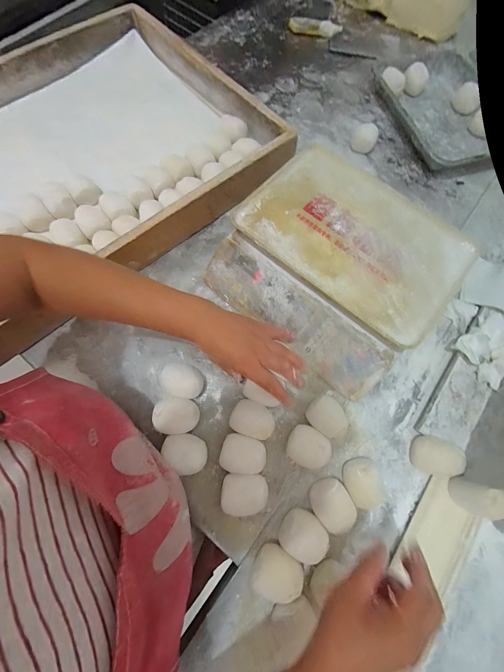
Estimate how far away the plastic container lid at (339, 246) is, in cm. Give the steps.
Opposite edges: (268, 179), (447, 306)
Actual span ≈ 34.3 cm
Span in the image = √((447 - 268)² + (306 - 179)²) = 219 px
Focal length ≈ 270 px
Depth = focal length · actual span / span in the image = 270 · 34.3 / 219 = 42.3 cm
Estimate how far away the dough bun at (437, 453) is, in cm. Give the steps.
Opposite edges: (409, 448), (465, 467)
Actual span ≈ 8.6 cm
Span in the image = √((465 - 409)² + (467 - 448)²) = 59 px
Depth = focal length · actual span / span in the image = 270 · 8.6 / 59 = 39.4 cm
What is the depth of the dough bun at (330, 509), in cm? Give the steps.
Opposite edges: (318, 480), (347, 532)
Actual span ≈ 8.2 cm
Span in the image = √((347 - 318)² + (532 - 480)²) = 60 px
Depth = focal length · actual span / span in the image = 270 · 8.2 / 60 = 36.9 cm
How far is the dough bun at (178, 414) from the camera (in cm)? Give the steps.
Opposite edges: (151, 416), (200, 416)
Actual span ≈ 7.2 cm
Span in the image = 200 - 151 = 49 px
Depth = focal length · actual span / span in the image = 270 · 7.2 / 49 = 39.7 cm
